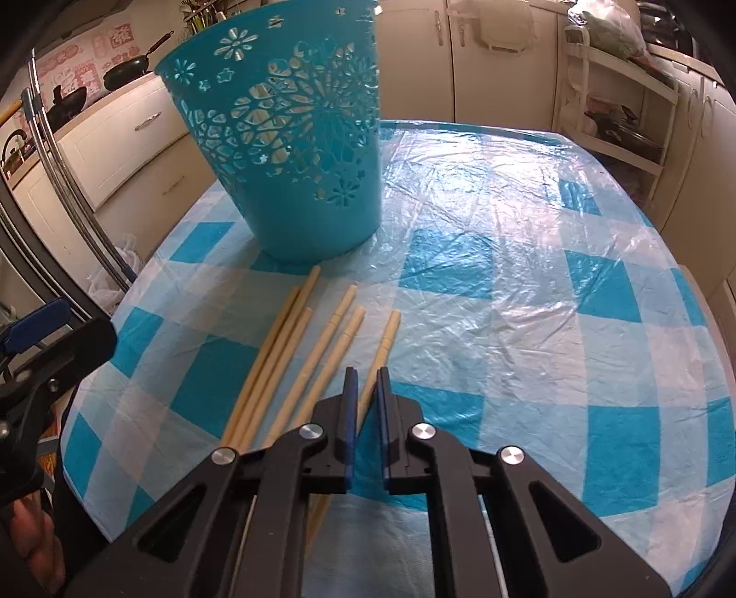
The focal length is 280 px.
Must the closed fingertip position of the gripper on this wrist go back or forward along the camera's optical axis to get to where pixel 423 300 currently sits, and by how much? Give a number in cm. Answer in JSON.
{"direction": "forward", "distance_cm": 2.6}

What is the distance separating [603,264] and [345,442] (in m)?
0.201

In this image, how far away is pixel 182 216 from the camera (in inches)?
41.53

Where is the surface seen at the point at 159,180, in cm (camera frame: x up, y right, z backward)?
(53.7, -87.6, -85.8)

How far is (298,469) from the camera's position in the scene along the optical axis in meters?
0.062

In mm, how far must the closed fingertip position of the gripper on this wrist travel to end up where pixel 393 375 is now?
12

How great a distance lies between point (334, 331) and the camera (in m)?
0.150

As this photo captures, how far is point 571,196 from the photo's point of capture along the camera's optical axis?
19.6 centimetres

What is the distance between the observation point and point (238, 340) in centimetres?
15.7

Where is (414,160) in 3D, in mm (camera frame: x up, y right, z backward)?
(150, 47, -257)

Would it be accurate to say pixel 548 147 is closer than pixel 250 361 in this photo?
No

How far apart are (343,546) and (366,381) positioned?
0.258ft

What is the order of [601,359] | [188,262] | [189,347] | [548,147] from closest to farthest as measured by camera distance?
1. [601,359]
2. [189,347]
3. [188,262]
4. [548,147]

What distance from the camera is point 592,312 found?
0.425ft

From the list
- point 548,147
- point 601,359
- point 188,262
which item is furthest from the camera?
point 548,147

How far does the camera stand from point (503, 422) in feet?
0.353

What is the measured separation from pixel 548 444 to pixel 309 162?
0.176 metres

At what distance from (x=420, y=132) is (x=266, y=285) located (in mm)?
273

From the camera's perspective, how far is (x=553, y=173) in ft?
0.724

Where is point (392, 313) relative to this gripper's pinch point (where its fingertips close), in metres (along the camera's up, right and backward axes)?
(0.034, 0.012, -0.024)

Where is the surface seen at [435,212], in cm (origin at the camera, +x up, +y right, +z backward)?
(7.2, 5.1, -20.2)

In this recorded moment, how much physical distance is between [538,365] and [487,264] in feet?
0.234

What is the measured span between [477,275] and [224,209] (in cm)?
25.1

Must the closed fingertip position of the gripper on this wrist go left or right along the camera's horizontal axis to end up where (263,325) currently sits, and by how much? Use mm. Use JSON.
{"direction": "left", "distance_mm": 63}

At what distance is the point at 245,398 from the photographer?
0.430 ft

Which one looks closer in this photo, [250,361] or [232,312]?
[250,361]

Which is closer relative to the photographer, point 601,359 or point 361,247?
point 601,359
